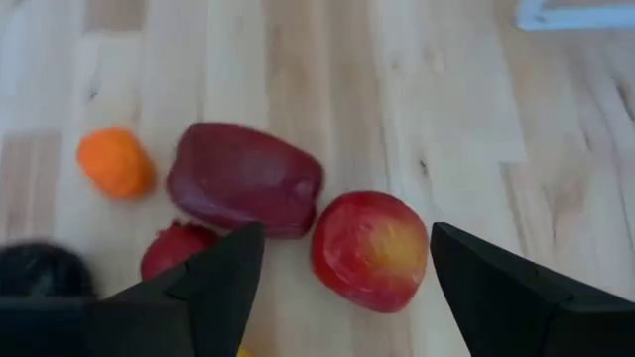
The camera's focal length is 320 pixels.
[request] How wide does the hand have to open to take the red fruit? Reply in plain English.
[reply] Just about 55 mm.
